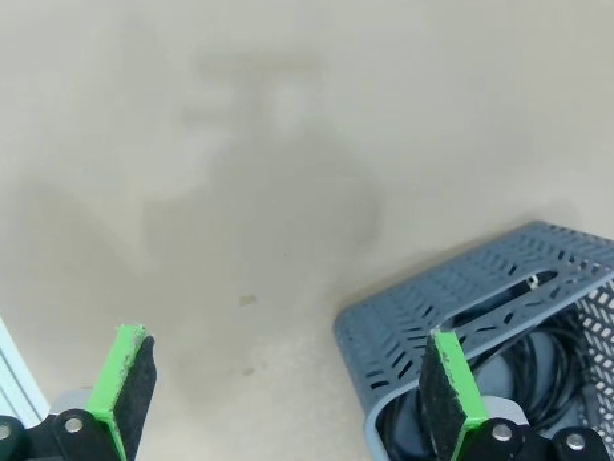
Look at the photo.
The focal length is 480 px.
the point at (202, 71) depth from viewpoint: 0.298 m
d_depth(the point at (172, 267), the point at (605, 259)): 0.066 m
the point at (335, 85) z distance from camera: 0.311 m
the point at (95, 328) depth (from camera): 0.323 m
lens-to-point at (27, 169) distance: 0.294 m
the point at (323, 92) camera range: 0.311 m
